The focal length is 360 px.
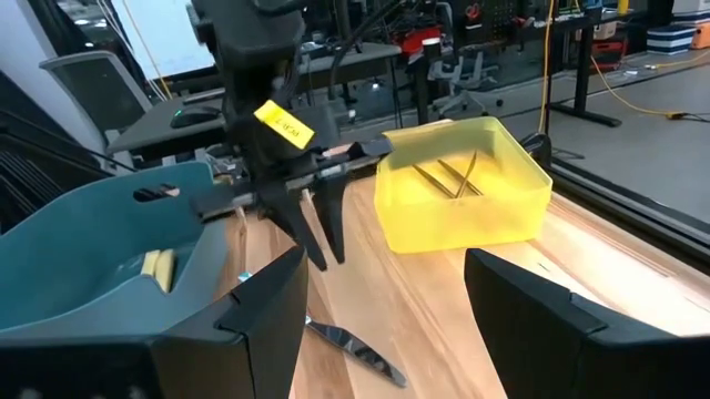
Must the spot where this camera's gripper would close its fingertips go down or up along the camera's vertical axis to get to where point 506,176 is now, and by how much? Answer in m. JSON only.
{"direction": "up", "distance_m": 0.050}

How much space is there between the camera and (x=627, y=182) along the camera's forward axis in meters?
2.026

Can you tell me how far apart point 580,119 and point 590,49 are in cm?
53.5

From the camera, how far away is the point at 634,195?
1.896 metres

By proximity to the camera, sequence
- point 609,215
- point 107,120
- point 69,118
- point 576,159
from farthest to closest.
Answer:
1. point 69,118
2. point 576,159
3. point 107,120
4. point 609,215

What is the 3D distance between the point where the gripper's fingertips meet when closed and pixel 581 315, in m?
0.053

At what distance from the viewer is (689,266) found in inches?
12.75

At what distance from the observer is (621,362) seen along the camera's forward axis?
0.053 metres

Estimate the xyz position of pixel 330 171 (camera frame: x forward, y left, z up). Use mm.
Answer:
(319, 28, 25)

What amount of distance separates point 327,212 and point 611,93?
3.943 m

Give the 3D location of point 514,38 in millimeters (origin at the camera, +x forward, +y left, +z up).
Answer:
(2131, -910, 962)

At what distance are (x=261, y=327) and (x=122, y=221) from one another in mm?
502

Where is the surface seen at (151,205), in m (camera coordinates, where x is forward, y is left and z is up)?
(0.471, 0.277, -0.008)

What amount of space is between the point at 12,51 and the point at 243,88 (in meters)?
3.240

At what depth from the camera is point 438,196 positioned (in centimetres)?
51.0

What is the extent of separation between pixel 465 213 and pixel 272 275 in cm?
32.3

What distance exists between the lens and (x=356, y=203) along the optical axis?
0.537m

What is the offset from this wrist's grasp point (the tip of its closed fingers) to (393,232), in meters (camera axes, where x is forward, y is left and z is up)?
(0.288, -0.024, -0.018)

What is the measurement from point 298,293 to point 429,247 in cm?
33.0

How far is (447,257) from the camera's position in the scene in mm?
395

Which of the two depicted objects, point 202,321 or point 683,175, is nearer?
point 202,321

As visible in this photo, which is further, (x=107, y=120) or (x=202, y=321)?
(x=107, y=120)

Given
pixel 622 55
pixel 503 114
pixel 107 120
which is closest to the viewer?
pixel 107 120

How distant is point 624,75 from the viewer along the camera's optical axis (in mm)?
3607

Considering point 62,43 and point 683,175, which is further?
point 62,43

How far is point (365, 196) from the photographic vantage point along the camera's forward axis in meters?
0.550

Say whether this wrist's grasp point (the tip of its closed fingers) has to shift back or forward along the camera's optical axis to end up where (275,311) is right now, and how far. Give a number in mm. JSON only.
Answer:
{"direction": "back", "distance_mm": 38}
